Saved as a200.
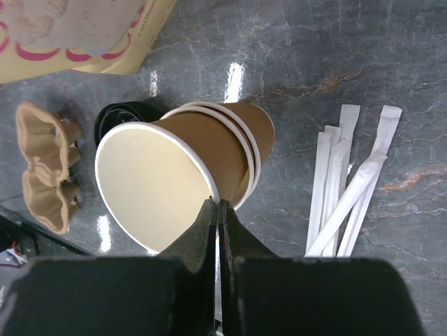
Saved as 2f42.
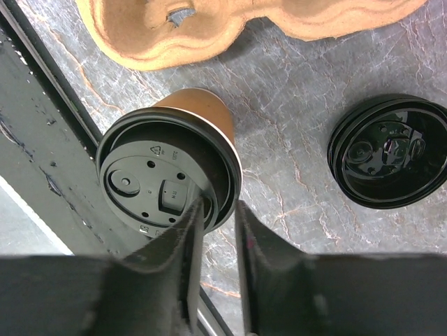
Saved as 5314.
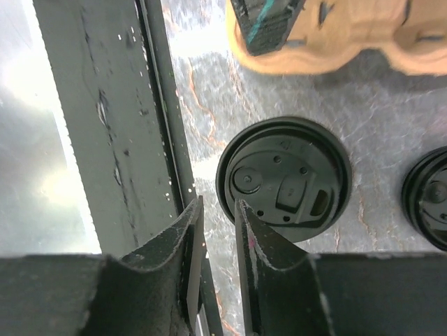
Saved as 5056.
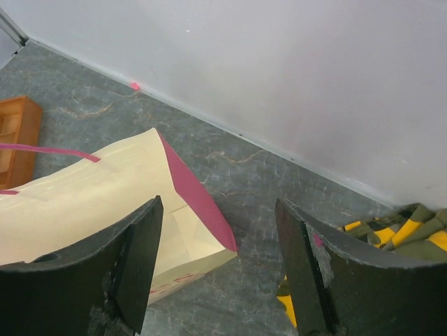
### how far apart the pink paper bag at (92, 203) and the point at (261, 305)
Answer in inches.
11.3in

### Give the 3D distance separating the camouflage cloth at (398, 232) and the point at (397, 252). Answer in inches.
1.3in

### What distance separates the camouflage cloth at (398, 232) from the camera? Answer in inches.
15.8in

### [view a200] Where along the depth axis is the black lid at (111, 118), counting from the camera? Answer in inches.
12.5in

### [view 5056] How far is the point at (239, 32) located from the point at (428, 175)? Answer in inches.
11.9in

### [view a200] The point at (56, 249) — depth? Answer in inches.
22.4in

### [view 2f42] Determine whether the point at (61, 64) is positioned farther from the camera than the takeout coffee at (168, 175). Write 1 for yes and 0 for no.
1

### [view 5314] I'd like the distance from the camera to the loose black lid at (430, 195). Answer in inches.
8.9in

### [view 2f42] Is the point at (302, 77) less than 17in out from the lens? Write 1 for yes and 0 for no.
1

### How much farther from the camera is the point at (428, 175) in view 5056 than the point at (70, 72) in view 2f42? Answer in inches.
4.6in

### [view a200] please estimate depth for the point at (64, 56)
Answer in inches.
8.3in

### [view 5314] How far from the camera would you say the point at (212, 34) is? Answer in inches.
10.2in

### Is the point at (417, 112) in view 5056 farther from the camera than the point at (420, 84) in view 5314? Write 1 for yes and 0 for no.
1

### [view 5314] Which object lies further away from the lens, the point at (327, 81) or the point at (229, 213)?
the point at (327, 81)

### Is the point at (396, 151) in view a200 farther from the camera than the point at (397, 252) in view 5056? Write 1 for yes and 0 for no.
0

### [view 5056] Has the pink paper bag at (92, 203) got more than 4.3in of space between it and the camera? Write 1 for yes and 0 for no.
1

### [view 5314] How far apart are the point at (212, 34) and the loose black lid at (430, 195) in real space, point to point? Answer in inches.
9.4in

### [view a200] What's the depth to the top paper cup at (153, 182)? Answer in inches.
7.7in

